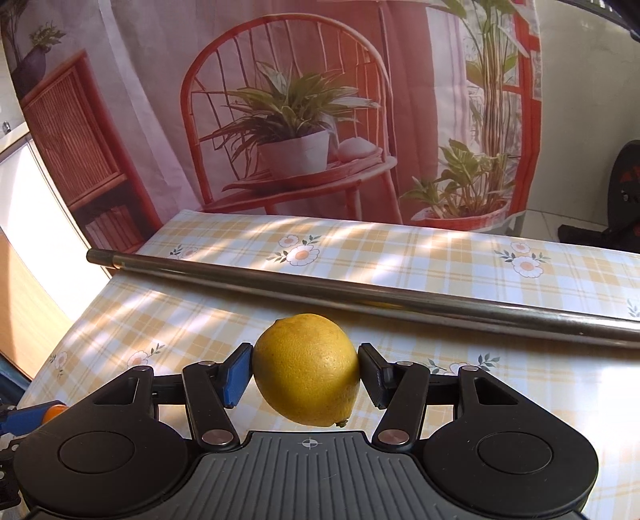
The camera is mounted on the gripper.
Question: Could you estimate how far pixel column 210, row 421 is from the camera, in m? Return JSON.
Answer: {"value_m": 0.063}

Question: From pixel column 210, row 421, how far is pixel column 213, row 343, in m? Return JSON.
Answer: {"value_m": 0.240}

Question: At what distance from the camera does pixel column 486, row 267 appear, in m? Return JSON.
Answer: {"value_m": 0.284}

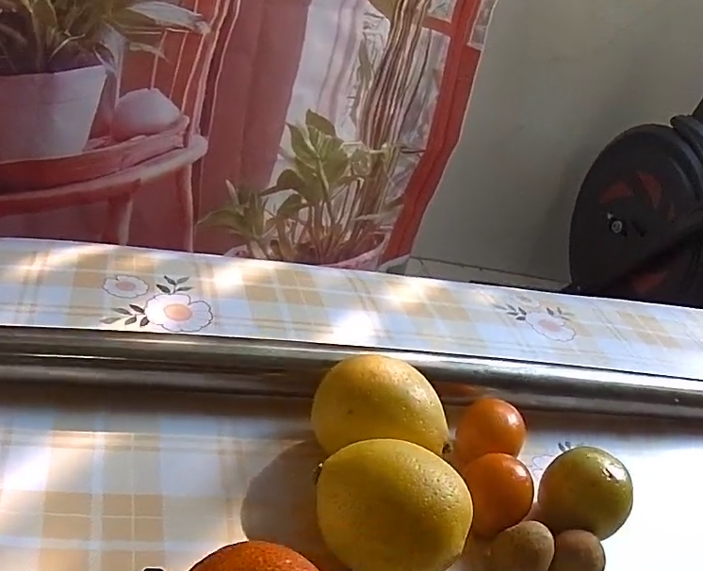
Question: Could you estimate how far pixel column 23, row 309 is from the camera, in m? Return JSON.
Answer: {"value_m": 0.364}

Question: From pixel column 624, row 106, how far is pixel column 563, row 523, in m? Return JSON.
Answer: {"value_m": 1.453}

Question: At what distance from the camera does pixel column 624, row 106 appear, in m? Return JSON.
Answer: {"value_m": 1.543}

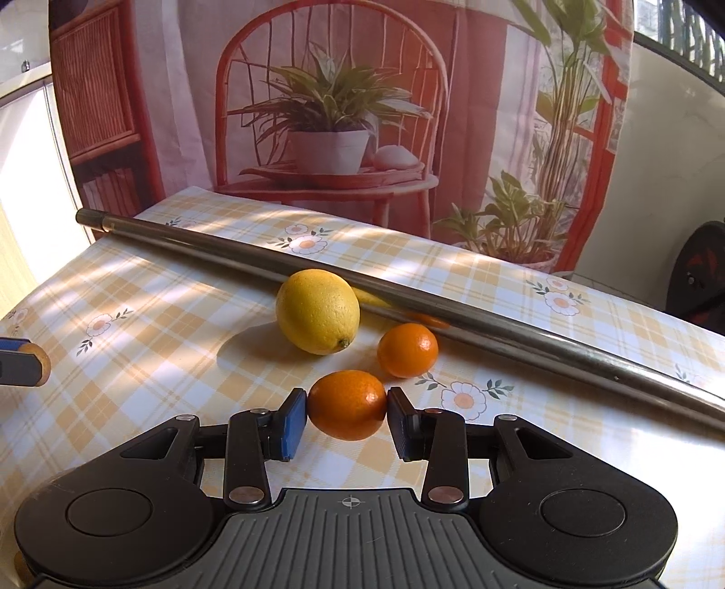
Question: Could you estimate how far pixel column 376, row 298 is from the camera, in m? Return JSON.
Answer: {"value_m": 0.254}

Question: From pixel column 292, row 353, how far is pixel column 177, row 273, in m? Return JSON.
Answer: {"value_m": 0.173}

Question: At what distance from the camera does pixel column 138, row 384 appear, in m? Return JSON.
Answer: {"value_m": 0.218}

